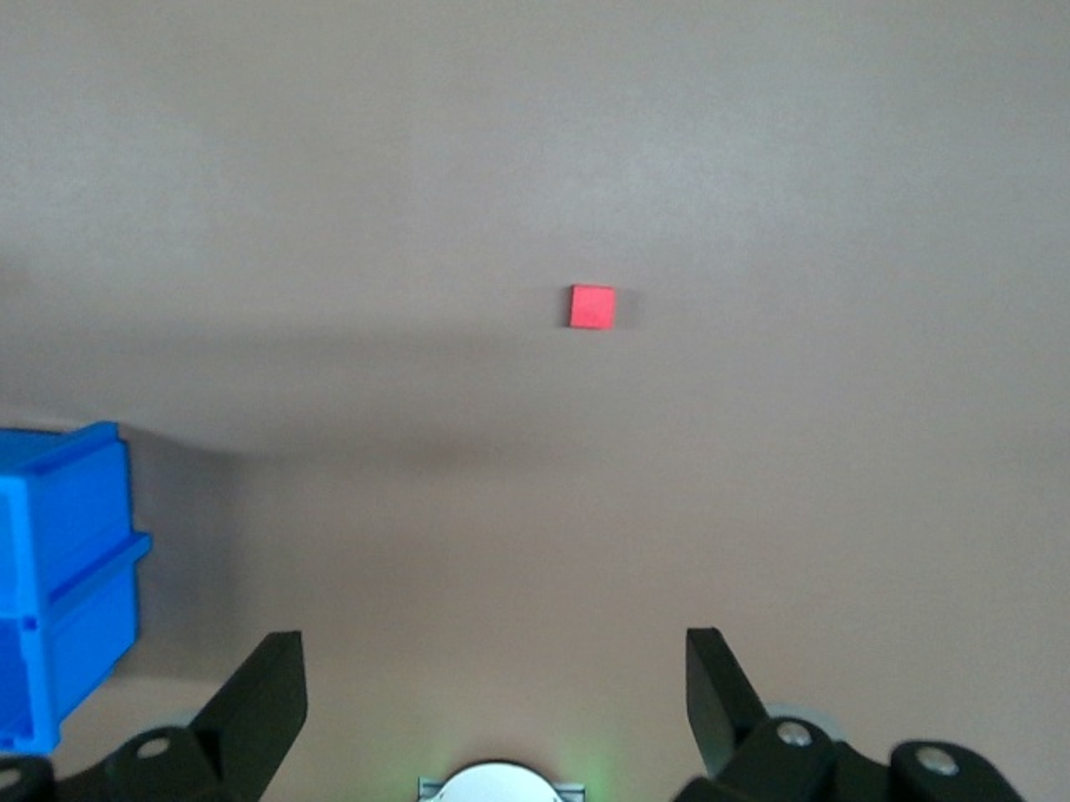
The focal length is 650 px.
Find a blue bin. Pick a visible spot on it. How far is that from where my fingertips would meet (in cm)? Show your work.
Where the fingertips would meet: pixel (496, 639), depth ≈ 16.4 cm
Blue bin: pixel (72, 547), depth ≈ 55.8 cm
Ahead = object depth − fingertip depth = 55.8 − 16.4 = 39.4 cm
Right of the fingertips ≈ -39.6 cm
Down from the fingertips ≈ 6.6 cm
Straight-line distance = √(ahead² + right² + down²) = √(39.4² + (-39.6)² + 6.6²) = 56.3 cm
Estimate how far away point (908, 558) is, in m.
0.64
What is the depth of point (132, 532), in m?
0.66
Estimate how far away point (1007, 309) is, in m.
0.58
